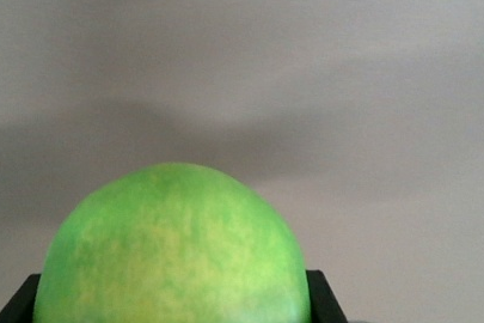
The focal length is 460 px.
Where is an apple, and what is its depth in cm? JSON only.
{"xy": [173, 287], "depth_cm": 10.7}
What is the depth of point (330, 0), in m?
0.199
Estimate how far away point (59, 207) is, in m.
0.248
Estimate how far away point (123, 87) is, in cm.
21.5
